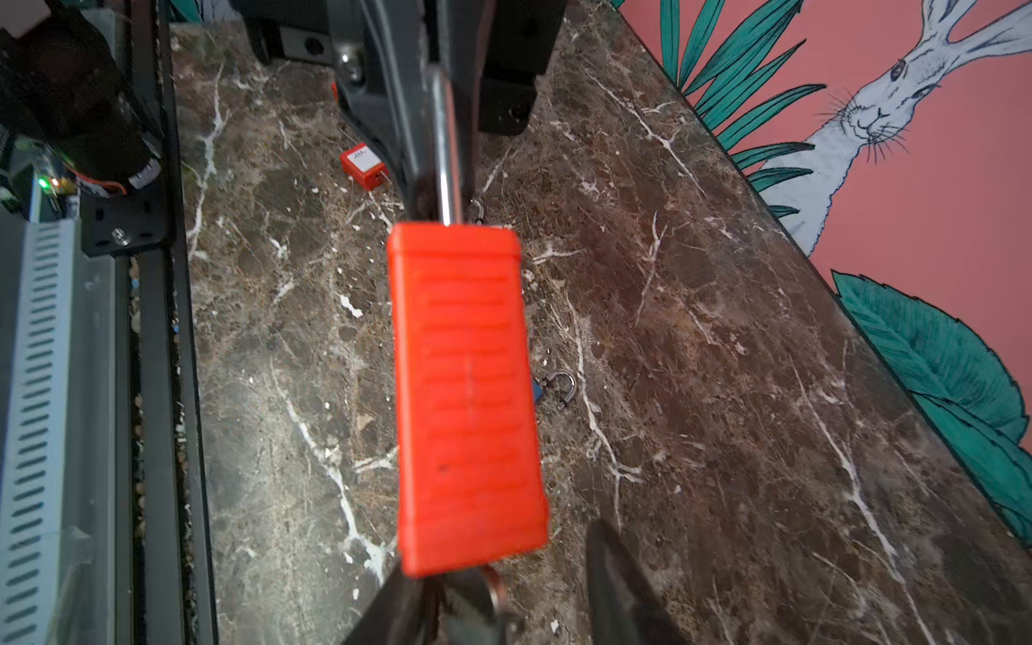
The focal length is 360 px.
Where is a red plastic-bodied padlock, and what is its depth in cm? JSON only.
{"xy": [471, 504], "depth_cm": 5.0}
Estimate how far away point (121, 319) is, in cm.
33.4
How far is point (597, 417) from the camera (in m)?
0.363
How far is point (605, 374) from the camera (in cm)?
38.2
